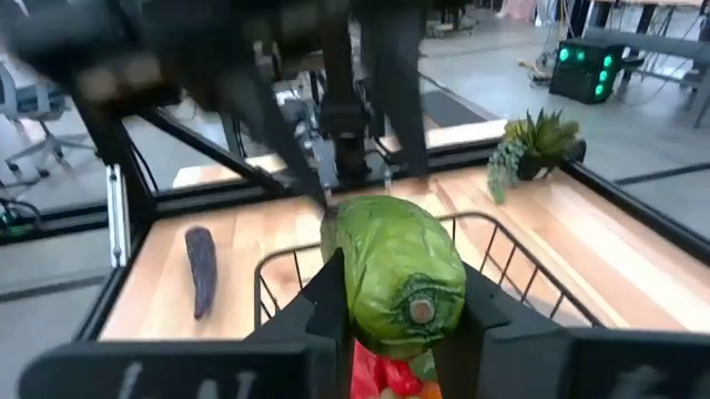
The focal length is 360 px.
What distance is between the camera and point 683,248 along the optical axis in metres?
0.455

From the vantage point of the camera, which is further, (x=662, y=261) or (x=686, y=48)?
(x=686, y=48)

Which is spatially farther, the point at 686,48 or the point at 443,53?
the point at 443,53

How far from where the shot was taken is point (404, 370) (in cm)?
25.8

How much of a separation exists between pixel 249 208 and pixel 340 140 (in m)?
0.196

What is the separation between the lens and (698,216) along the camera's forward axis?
1.878m

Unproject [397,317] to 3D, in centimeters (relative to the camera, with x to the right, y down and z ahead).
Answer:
(0.9, 2.3, 6.9)

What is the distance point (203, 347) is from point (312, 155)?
0.696 m

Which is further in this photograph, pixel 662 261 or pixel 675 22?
pixel 675 22

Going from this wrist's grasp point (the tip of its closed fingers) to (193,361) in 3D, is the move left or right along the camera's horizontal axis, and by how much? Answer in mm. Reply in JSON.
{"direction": "left", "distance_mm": 26}

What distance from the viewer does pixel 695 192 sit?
81.20 inches

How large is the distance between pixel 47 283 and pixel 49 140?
1.839 m

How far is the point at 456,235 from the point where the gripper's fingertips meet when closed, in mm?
431

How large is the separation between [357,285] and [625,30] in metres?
4.281

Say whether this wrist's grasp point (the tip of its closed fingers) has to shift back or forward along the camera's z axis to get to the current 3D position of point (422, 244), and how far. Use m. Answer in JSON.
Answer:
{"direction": "back", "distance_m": 0.031}

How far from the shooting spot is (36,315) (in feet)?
4.789

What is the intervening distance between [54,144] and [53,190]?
62.5cm

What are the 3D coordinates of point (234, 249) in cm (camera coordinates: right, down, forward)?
(-17.3, 7.6, 52.1)

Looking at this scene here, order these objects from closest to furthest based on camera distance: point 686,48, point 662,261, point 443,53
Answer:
point 662,261
point 686,48
point 443,53

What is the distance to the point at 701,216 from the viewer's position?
187.6cm

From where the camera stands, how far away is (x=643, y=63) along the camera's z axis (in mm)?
3276

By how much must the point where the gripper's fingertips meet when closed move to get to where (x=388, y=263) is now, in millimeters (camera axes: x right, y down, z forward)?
(-3, -5, -35)

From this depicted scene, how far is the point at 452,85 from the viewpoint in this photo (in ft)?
12.701

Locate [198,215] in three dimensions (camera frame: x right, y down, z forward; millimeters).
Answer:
(-262, 30, 603)

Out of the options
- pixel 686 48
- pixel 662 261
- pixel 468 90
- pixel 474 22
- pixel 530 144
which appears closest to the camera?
pixel 662 261

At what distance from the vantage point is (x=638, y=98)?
3305 millimetres
